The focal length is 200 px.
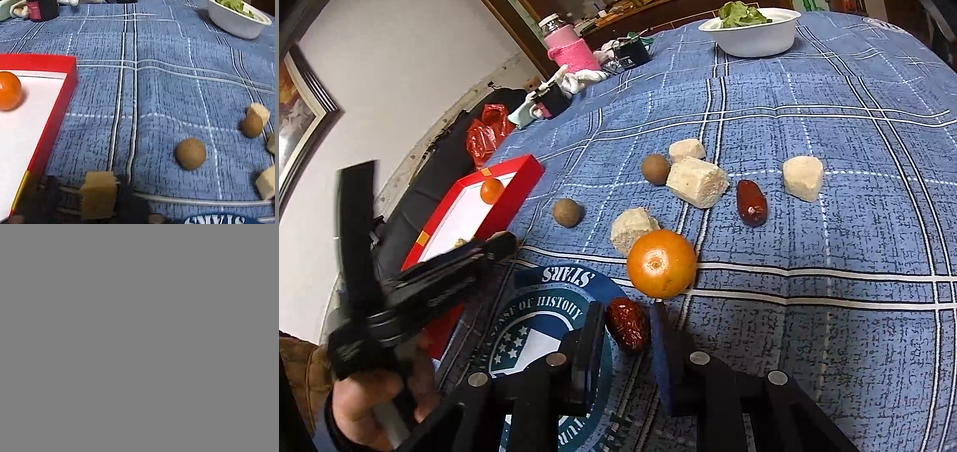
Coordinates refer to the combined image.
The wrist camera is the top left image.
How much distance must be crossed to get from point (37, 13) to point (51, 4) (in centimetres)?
2.5

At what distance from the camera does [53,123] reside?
0.118 meters

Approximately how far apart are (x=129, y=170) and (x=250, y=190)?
0.090 meters

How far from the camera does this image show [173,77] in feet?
0.622

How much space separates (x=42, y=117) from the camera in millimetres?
138

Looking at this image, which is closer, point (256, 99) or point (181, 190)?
point (181, 190)

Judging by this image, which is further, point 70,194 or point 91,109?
point 91,109

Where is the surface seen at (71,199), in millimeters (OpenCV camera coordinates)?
(-35, 49, 102)

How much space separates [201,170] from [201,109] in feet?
0.186

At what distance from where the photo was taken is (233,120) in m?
0.163

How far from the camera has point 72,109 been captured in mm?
150

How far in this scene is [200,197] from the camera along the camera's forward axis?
0.115m

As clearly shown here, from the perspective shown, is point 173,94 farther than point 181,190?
Yes

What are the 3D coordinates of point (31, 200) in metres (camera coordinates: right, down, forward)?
(-0.047, 0.041, 0.078)

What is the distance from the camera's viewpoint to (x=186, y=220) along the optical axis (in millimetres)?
103

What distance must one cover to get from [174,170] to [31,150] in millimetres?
93

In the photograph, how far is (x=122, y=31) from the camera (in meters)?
0.246
